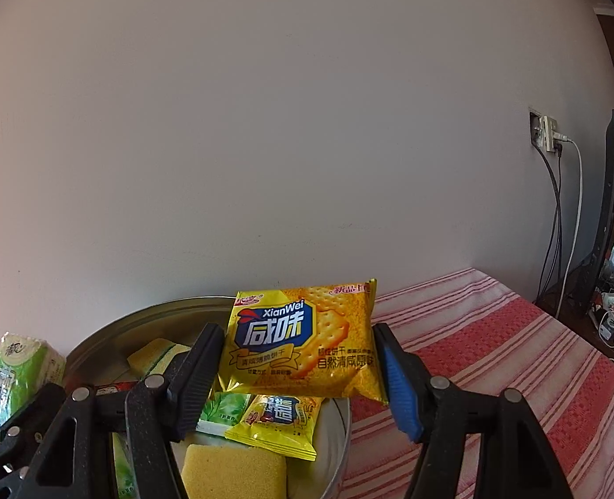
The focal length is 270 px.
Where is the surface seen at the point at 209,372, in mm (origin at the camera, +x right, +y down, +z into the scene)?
(-37, 47, 90)

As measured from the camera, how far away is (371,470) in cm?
14.2

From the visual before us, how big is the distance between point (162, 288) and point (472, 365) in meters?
0.34

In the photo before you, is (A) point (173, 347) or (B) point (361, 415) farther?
(A) point (173, 347)

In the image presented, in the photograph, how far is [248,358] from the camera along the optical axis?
0.337 feet

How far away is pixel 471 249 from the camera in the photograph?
39.0cm

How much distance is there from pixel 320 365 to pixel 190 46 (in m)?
0.28

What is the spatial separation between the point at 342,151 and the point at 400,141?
0.08 metres

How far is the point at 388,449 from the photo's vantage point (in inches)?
6.17

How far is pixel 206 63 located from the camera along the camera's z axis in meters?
0.20

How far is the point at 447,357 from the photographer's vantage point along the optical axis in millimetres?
236

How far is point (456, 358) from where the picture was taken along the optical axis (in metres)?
0.23

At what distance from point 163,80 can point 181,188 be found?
0.374 ft

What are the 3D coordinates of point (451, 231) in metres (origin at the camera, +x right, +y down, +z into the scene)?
(0.214, -0.027, 0.362)

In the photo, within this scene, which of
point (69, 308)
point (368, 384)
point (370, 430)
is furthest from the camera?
point (69, 308)

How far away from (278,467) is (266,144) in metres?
0.28

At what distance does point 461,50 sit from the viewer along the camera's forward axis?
0.26 m

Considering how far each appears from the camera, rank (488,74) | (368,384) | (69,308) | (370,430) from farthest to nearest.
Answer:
(488,74) → (69,308) → (370,430) → (368,384)

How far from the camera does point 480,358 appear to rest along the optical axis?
225mm

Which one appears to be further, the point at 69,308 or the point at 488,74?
the point at 488,74

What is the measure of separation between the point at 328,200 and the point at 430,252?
17.8 cm

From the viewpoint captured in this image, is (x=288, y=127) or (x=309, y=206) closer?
(x=288, y=127)

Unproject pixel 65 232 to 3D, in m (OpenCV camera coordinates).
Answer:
(-0.267, -0.021, 0.211)
